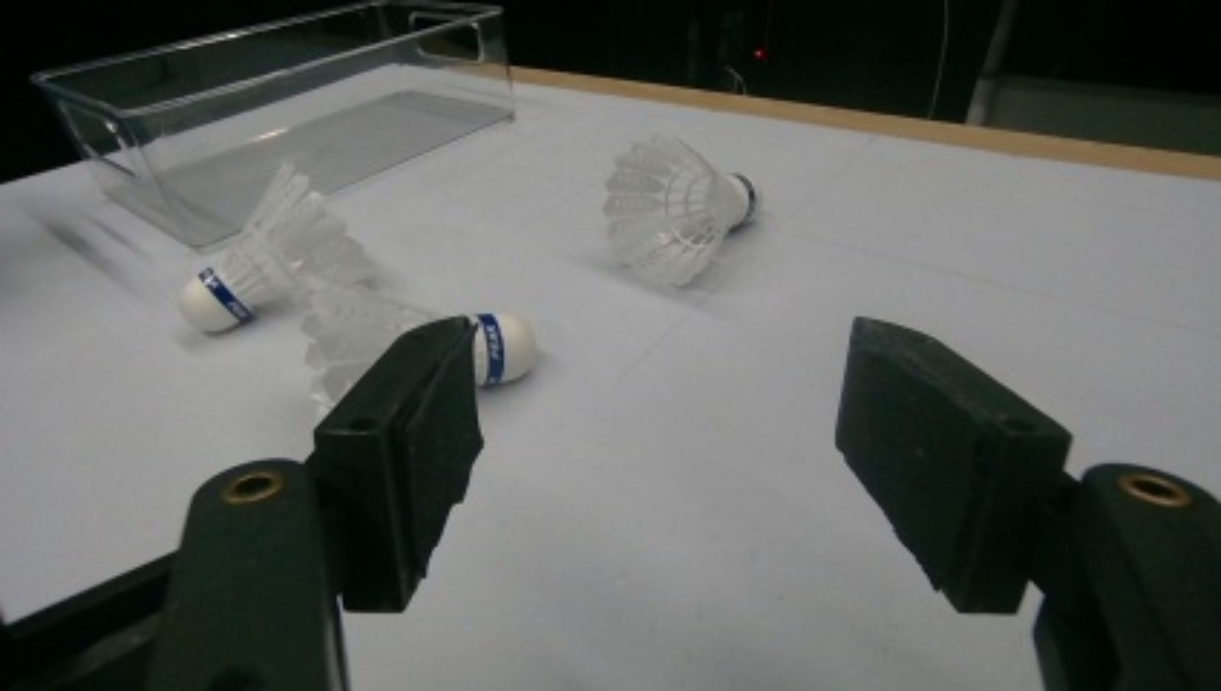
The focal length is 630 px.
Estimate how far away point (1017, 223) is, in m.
0.302
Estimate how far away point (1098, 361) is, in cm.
22.0
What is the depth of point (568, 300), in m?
0.275
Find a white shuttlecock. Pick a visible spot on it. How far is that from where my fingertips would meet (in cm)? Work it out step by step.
Where the fingertips would meet: at (658, 381), depth ≈ 11.2 cm
White shuttlecock: at (681, 202), depth ≈ 27.9 cm
Ahead = object depth - fingertip depth = 27.9 - 11.2 = 16.7 cm
Right of the fingertips ≈ 2.3 cm
Down from the fingertips ≈ -7.0 cm
Straight-line distance = sqrt(ahead^2 + right^2 + down^2) = sqrt(16.7^2 + 2.3^2 + (-7.0)^2) = 18.3 cm
